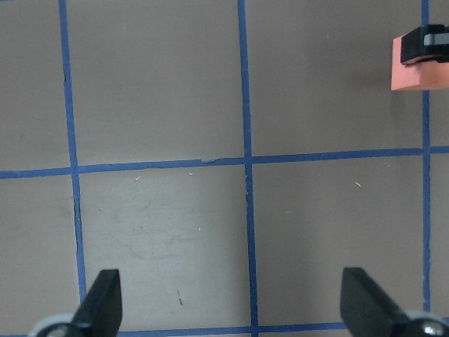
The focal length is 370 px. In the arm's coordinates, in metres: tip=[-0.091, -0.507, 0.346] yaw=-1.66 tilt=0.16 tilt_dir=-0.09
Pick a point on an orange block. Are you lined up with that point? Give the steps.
Orange block: pixel (427, 75)
Spot straight below the gripper: (219, 204)
Error right in the picture ~ 0.239 m
Error up in the picture ~ 0.151 m
Picture right, in the arm's axes = (cos(yaw), sin(yaw)) = (cos(-1.66), sin(-1.66)) = (-0.089, -0.996)
Picture up, in the arm's axes = (-sin(yaw), cos(yaw)) = (0.996, -0.089)
Move = error right * picture right + error up * picture up = 0.239 * (-0.089, -0.996) + 0.151 * (0.996, -0.089) = (0.129, -0.251) m
Target = tip + move = (-0.091, -0.507) + (0.129, -0.251) = (0.038, -0.758) m
Distance to move = sqrt(0.129**2 + (-0.251)**2) = 0.282 m
Lined up (within 0.02 m)? 0.282 >= 0.02, so no
